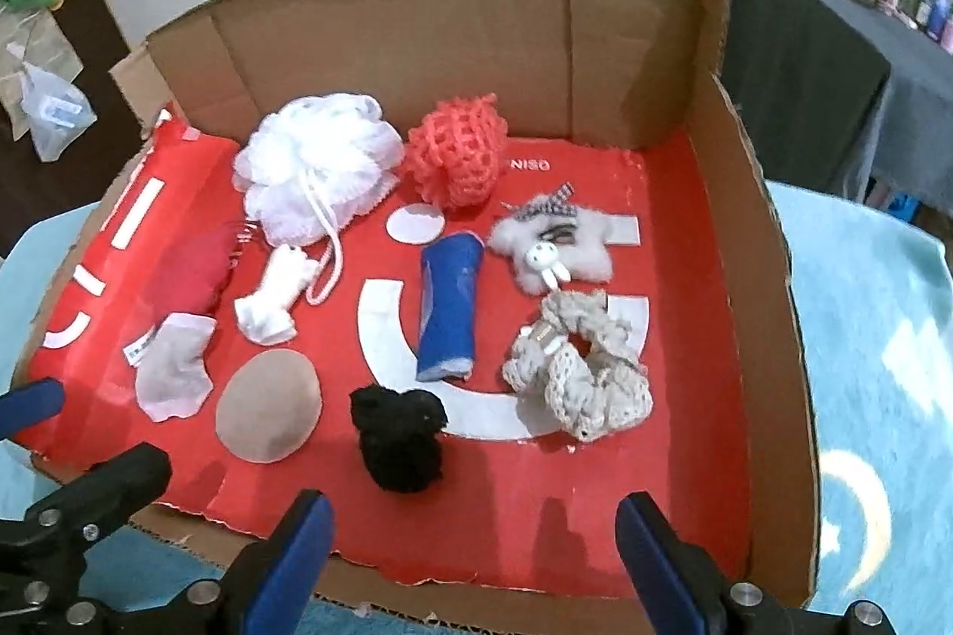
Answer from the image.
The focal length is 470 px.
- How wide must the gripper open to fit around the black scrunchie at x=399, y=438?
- Approximately 3.0 centimetres.
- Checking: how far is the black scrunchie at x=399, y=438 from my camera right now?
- About 15.7 centimetres.
